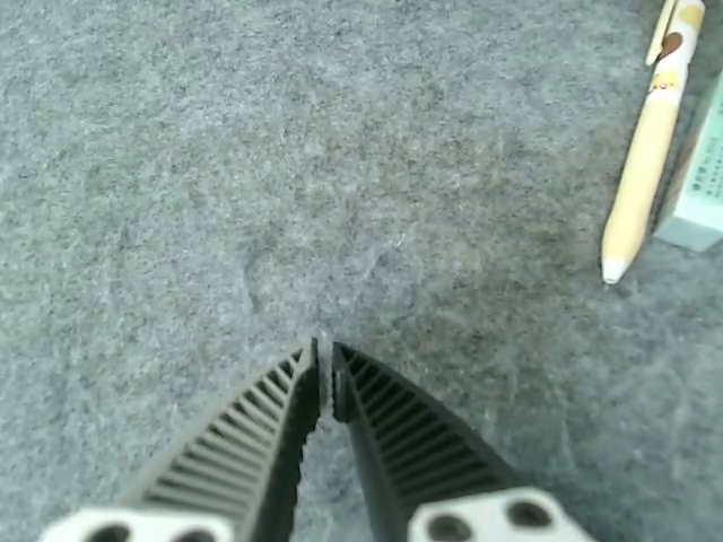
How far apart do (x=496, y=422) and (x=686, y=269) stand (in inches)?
3.05

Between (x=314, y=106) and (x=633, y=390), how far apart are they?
15.0 centimetres

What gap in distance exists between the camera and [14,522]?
0.521 feet

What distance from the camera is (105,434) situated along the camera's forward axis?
166mm

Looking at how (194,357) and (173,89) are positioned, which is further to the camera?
(173,89)

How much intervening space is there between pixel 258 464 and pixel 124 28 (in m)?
0.227

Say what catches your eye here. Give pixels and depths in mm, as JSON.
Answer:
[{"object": "cream pen", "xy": [646, 154], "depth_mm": 167}, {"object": "pale green eraser", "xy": [697, 173], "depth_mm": 155}]

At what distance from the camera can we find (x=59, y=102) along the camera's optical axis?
0.222m

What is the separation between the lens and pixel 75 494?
160 mm

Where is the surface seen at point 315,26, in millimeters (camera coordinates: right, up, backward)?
(-19, 104, -220)

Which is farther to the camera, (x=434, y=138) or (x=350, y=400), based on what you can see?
(x=434, y=138)

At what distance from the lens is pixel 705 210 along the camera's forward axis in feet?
0.495

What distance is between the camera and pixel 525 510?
0.240 feet

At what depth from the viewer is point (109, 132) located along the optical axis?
0.696 ft

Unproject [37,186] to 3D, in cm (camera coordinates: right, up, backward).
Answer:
(-13.0, 3.4, -20.6)

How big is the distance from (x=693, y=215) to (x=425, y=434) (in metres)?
0.115

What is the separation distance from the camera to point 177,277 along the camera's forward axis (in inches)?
7.22
